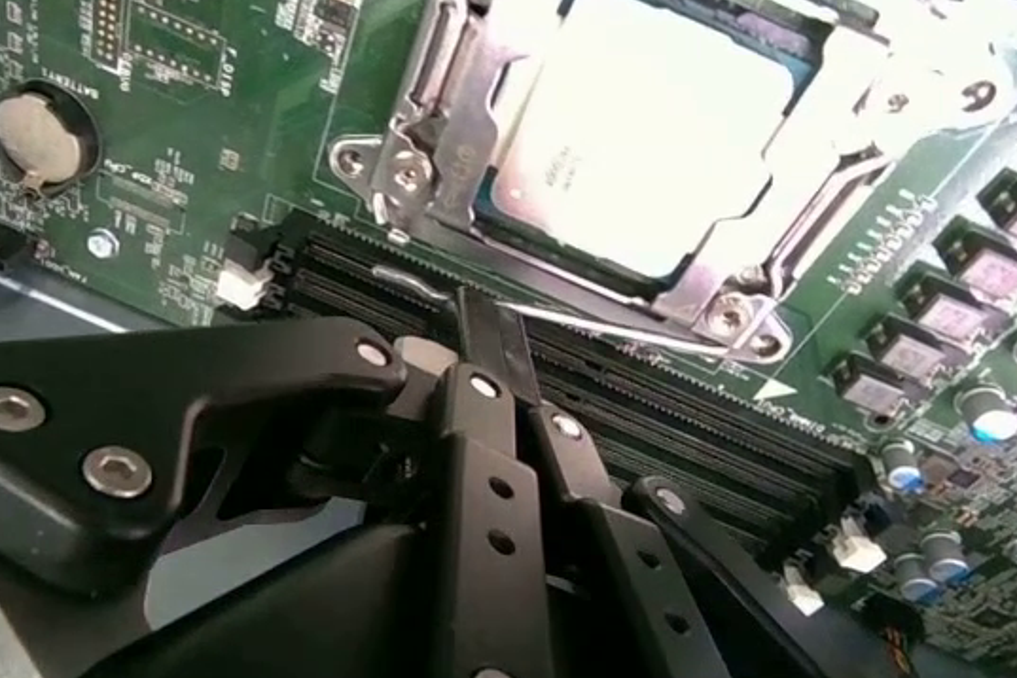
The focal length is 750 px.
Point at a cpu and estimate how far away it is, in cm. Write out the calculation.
Location: (652, 124)
Edges: (597, 254), (698, 24)
Size in pixels = √((698 - 597)² + (254 - 24)²) = 251 px
True size ≈ 4.3 cm
Depth = focal length × true size / size in pixels = 750 × 4.3 / 251 = 12.8 cm
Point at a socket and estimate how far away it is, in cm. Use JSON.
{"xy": [428, 97], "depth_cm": 13.7}
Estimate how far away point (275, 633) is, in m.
0.070
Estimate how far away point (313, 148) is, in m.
0.155
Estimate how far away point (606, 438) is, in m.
0.181
